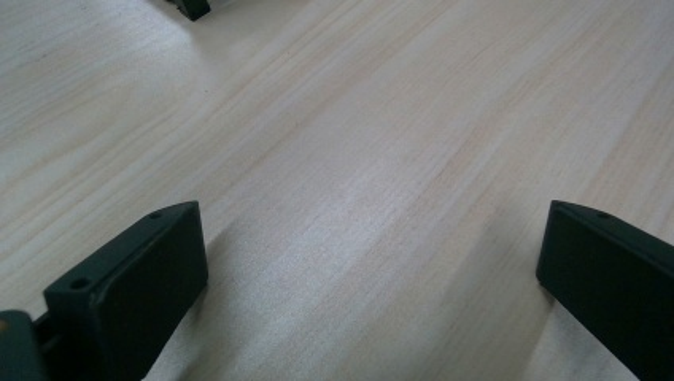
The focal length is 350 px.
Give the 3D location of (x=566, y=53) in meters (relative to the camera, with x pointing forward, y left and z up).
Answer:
(0.185, -0.124, 0.075)

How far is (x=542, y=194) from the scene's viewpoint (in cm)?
14.7

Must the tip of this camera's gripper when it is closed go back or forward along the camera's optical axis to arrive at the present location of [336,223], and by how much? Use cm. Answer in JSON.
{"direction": "forward", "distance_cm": 2.9}

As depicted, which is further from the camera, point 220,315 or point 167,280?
point 220,315

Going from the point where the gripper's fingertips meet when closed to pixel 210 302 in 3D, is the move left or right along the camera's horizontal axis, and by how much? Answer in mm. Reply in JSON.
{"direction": "left", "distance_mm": 51}

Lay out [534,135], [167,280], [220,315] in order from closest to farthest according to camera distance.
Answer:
1. [167,280]
2. [220,315]
3. [534,135]

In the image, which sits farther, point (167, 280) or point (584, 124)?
point (584, 124)

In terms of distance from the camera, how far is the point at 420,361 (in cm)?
11.8

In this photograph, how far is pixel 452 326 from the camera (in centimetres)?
12.3

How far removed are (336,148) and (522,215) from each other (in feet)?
0.277

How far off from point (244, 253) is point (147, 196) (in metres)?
0.053

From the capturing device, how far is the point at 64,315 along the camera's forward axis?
6.0 centimetres

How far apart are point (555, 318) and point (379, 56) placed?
145 millimetres

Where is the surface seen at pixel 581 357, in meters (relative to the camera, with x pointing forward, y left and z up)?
(0.103, -0.073, -0.050)

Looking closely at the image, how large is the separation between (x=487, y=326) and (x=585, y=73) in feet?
0.472

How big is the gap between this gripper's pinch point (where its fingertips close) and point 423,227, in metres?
0.038

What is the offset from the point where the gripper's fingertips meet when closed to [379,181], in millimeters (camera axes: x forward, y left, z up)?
(38, -9, 11)

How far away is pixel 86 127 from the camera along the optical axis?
0.554 ft

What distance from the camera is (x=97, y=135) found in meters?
0.167

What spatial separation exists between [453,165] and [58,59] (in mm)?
220

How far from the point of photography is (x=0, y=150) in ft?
0.536

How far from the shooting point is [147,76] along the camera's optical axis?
0.183 m

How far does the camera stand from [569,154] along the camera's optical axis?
6.13 inches

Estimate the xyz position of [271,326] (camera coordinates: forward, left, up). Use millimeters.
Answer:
(125, 24, -49)

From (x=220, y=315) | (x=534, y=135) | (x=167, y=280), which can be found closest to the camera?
(x=167, y=280)

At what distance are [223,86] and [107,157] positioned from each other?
65 millimetres

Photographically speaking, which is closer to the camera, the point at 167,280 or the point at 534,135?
the point at 167,280
